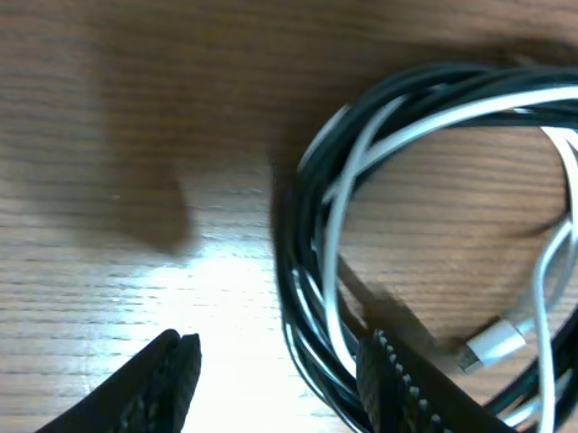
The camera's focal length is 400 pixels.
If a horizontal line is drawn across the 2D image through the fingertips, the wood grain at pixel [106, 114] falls above it.
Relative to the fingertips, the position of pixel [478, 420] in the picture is lower.
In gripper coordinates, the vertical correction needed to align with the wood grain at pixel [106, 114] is 5.0 centimetres up.
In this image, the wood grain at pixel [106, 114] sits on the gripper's left.
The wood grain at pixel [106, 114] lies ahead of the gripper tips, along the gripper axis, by 3.2 centimetres.
